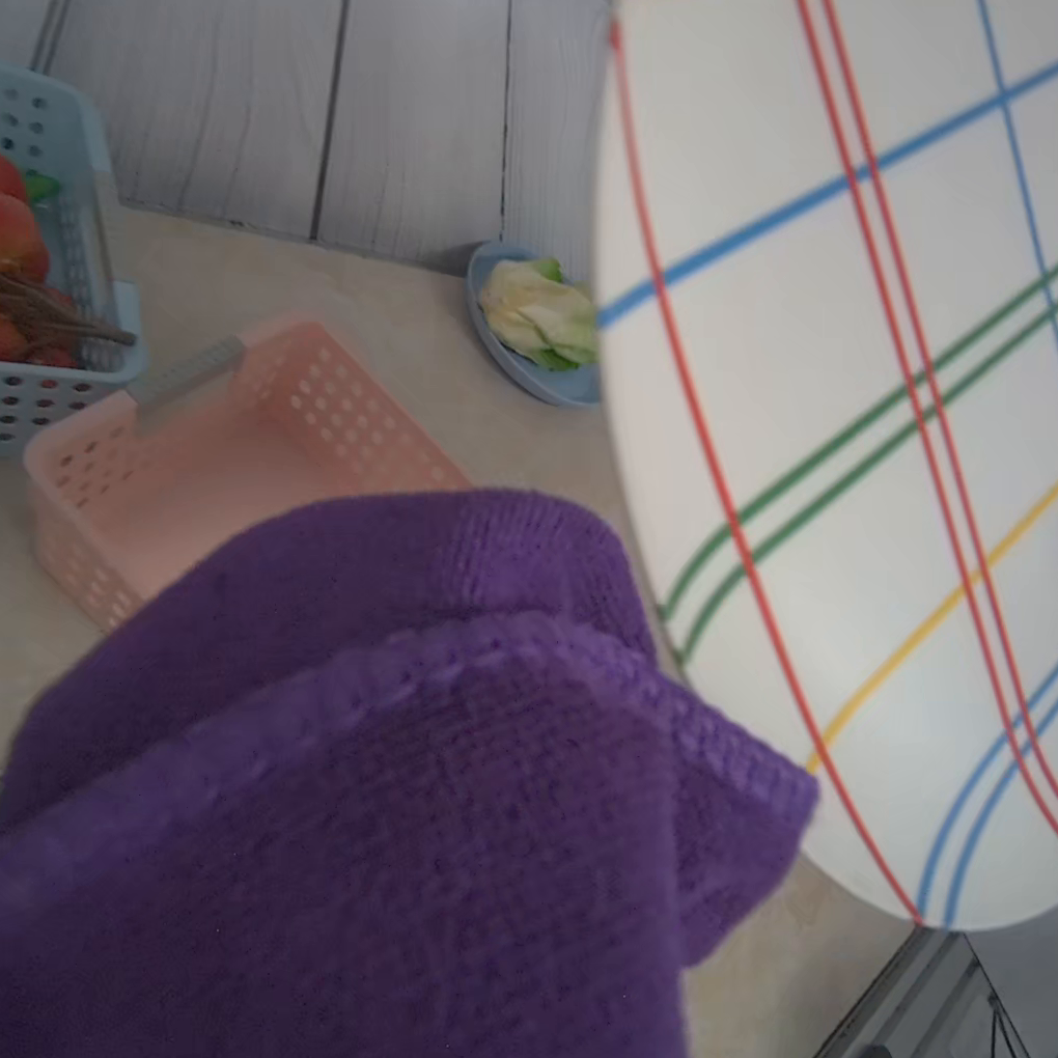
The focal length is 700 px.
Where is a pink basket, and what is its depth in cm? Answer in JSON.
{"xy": [130, 502], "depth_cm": 41.7}
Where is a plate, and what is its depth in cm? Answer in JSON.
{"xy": [925, 177], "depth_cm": 14.3}
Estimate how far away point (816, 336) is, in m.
0.129
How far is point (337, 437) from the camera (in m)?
0.483
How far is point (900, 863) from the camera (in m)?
0.153
